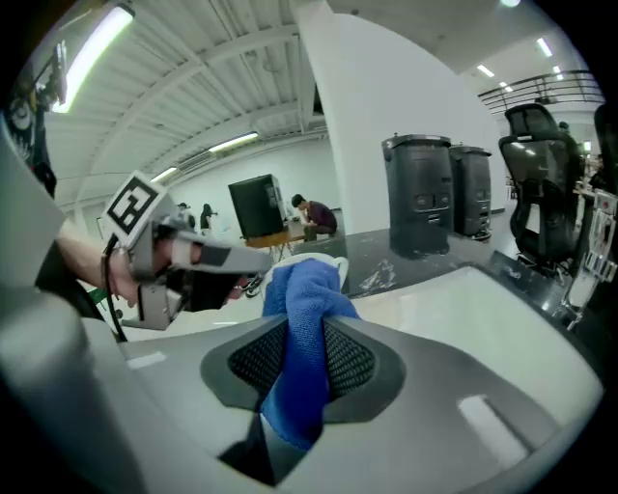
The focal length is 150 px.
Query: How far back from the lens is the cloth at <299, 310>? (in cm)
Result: The camera is 9.4 cm from the cloth at <299, 310>.
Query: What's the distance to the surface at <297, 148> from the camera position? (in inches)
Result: The depth is 135.7 in.
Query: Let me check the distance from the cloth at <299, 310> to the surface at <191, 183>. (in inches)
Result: Looks like 205.4 in.
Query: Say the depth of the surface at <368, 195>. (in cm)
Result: Close to 75.5 cm.
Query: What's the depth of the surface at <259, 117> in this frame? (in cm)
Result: 225.9 cm, roughly.
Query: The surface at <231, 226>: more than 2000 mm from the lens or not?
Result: yes
